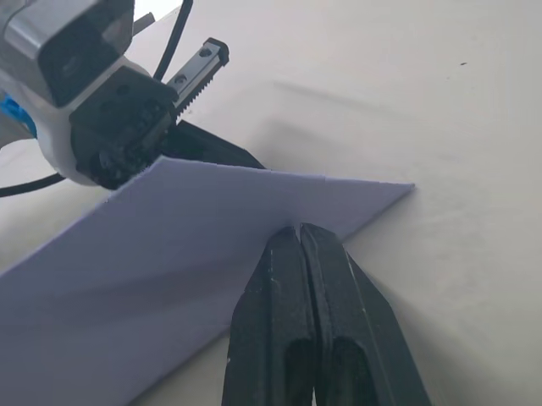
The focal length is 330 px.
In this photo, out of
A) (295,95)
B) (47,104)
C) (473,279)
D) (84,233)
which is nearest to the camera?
(84,233)

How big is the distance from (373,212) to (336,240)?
4.1 centimetres

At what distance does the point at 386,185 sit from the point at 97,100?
0.380 feet

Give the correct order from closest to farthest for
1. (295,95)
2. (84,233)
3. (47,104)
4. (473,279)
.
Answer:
(84,233), (473,279), (47,104), (295,95)

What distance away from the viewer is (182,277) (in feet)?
0.288

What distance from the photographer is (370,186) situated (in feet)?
0.330

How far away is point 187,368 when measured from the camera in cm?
11.5

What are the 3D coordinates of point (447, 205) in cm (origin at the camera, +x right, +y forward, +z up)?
(5.9, 11.2, -0.2)

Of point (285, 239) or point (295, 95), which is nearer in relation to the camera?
point (285, 239)

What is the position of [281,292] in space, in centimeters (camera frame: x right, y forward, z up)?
(0.2, 6.5, -1.8)

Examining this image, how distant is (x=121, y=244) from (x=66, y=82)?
0.083 m

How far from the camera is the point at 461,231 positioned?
0.104 metres

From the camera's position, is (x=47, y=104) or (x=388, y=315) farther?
(x=47, y=104)

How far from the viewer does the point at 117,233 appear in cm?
6.6

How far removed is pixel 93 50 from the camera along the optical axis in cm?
11.8

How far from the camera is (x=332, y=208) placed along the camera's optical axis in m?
0.098

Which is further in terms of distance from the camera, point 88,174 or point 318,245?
point 88,174

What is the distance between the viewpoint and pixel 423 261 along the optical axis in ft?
0.338

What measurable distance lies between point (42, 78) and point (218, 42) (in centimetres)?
8.4

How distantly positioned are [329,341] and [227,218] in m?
0.037

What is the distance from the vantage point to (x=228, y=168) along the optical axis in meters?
0.070

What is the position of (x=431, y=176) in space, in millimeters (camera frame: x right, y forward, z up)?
(59, 122, 9)
